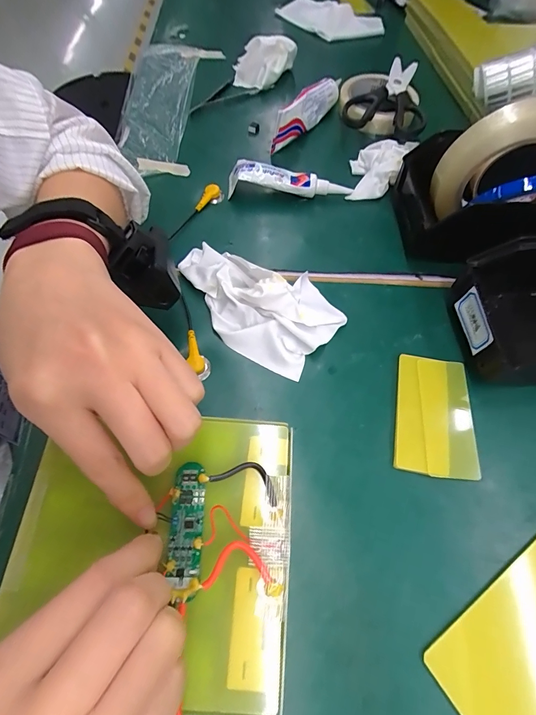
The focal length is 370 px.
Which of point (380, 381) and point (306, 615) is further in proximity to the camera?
point (380, 381)

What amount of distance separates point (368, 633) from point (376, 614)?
0.038 ft

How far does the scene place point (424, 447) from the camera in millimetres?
285

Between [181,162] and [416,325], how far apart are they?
32.4 centimetres

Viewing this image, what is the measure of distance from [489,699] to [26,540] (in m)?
0.286

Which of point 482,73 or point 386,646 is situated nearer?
point 386,646

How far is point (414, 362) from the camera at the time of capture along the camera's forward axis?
31.3 centimetres

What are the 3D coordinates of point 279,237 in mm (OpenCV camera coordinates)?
(12, -127, 387)

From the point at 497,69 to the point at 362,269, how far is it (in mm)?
270

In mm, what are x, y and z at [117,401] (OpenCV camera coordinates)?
(-61, 18, 148)

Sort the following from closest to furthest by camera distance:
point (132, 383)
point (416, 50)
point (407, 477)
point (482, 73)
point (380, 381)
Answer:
point (132, 383)
point (407, 477)
point (380, 381)
point (482, 73)
point (416, 50)

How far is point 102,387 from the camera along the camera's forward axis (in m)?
0.145

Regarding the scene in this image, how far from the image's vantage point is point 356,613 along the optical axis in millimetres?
241

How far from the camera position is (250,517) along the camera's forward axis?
0.646 feet

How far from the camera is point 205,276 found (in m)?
0.325

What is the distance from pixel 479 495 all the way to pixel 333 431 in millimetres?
115

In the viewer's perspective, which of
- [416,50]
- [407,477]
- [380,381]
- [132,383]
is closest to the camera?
[132,383]

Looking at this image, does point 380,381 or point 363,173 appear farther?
point 363,173

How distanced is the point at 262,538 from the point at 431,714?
0.158 meters

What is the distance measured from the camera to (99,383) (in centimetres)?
14.4

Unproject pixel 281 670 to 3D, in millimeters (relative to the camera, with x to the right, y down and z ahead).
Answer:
(6, 147, 173)

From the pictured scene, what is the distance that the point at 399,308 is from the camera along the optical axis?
33.9 cm

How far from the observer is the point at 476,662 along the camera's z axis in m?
0.230
